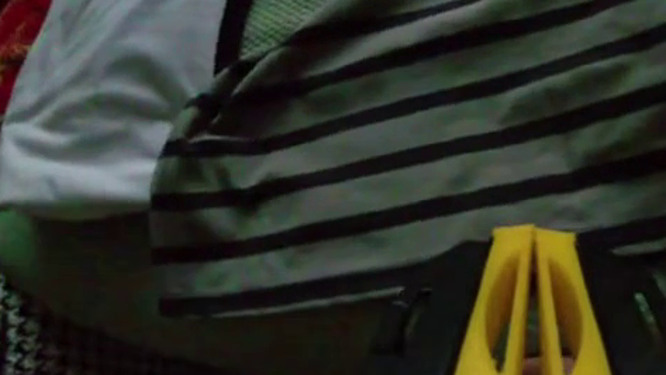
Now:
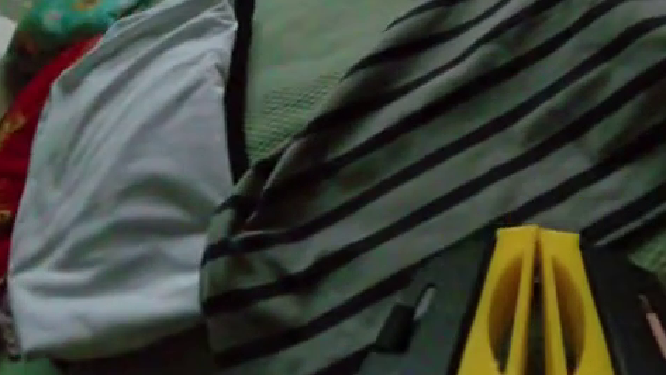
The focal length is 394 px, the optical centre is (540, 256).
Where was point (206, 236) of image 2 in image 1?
[171, 128]
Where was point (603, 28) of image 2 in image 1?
[645, 11]
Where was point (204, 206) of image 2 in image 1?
[179, 96]
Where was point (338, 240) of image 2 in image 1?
[287, 167]
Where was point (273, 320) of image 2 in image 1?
[208, 231]
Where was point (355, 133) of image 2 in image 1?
[337, 55]
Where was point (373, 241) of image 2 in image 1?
[318, 180]
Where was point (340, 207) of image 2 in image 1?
[299, 132]
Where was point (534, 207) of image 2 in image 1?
[489, 198]
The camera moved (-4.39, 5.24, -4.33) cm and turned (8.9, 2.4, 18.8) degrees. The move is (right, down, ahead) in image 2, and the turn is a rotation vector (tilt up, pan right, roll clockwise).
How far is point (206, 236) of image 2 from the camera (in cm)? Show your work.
In image 1: (171, 128)
Lens distortion: too large to triangulate
Depth ≈ 27.4 cm
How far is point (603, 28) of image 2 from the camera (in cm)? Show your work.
In image 1: (645, 11)
Lens distortion: too large to triangulate
Depth ≈ 30.3 cm
